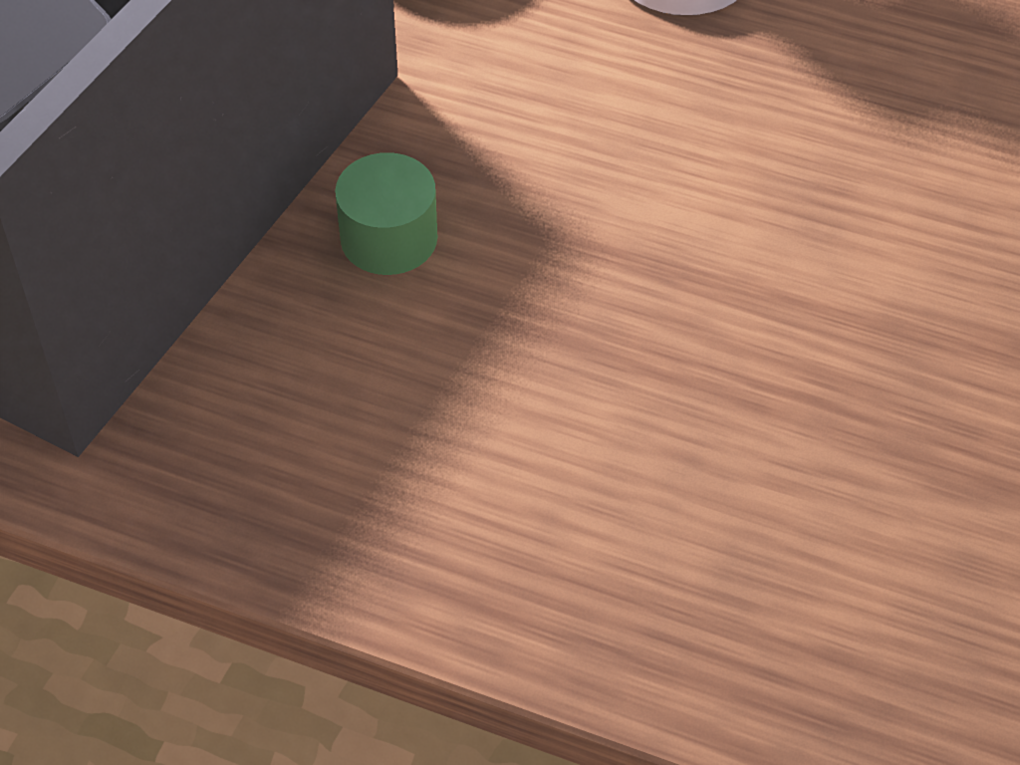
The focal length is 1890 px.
Question: I need to know which of pixel (129, 145) and pixel (35, 72) is farther from the camera.
Answer: pixel (35, 72)

Question: How far into the scene is pixel (48, 182), counting from the camera? Give it in centimetres.
Answer: ~69.4 centimeters

Question: is the cylinder seen at (386, 213) closer than 100 centimeters to the camera
Answer: yes

